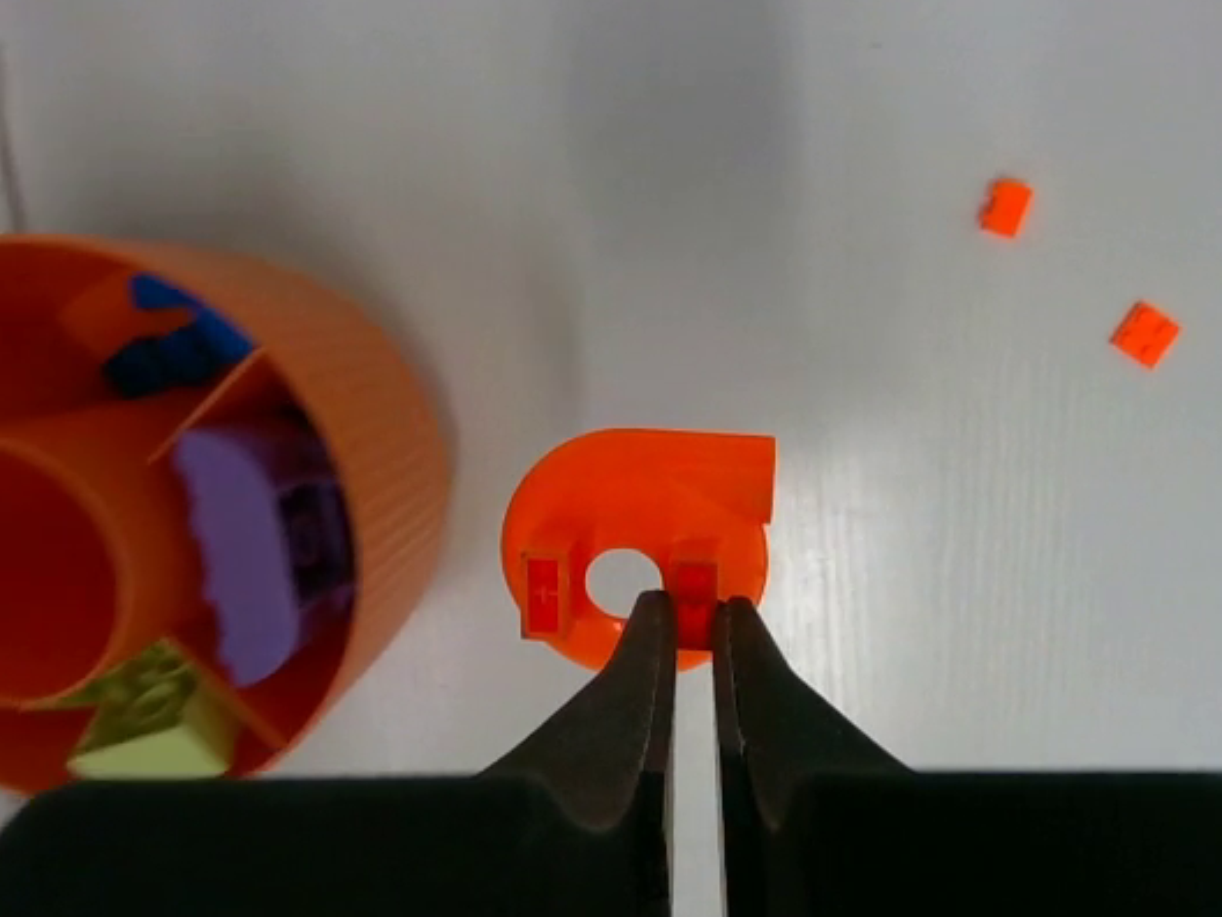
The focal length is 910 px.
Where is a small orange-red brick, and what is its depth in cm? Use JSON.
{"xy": [1144, 336], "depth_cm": 29.3}
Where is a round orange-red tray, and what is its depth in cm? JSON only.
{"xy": [383, 464], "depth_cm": 23.6}
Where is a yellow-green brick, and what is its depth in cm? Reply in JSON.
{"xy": [146, 725], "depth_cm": 23.0}
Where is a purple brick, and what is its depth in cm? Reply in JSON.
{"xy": [269, 526], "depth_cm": 21.2}
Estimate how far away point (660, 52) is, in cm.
28.0
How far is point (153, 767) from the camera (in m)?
0.230
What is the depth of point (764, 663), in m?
0.113
